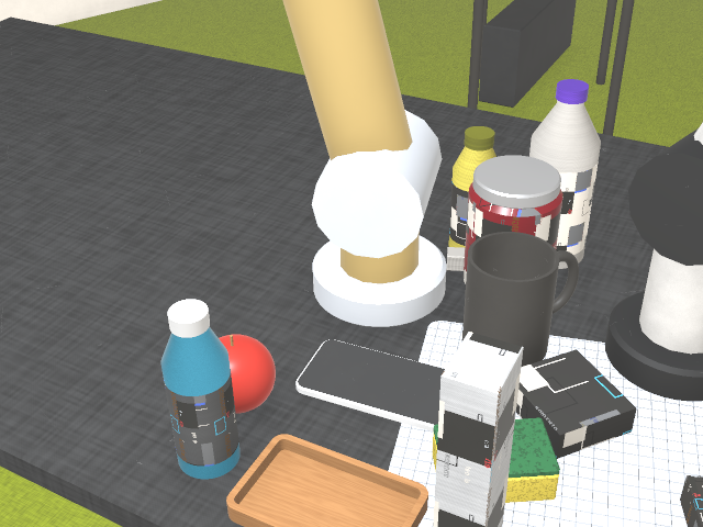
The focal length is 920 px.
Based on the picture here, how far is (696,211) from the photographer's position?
2.331 feet

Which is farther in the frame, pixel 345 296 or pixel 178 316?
pixel 345 296

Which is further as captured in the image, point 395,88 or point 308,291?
point 308,291

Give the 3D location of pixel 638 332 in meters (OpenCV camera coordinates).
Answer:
(0.256, 0.061, 0.826)

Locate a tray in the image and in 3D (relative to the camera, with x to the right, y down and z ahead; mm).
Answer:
(322, 491), at (-23, 179, 719)

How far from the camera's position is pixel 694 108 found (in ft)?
9.02

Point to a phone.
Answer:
(374, 383)

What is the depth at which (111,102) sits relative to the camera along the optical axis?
4.399 ft

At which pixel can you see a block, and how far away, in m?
(455,258), 0.961 m

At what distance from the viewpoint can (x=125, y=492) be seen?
725 millimetres

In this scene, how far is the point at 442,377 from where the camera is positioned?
548mm

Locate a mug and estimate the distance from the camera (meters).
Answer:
[515, 300], 0.791 meters

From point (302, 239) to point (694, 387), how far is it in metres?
0.44

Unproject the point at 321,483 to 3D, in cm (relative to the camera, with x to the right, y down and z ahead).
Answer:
(-2.4, 17.4, 72.5)

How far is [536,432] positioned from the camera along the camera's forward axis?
726mm

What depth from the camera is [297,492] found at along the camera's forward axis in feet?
2.36

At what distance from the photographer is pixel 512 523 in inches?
27.38

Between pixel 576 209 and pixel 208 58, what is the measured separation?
0.76 m

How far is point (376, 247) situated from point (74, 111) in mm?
666

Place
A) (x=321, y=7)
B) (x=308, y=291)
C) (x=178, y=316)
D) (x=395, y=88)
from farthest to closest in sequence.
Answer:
(x=308, y=291)
(x=395, y=88)
(x=321, y=7)
(x=178, y=316)

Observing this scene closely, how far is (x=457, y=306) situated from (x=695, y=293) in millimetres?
236
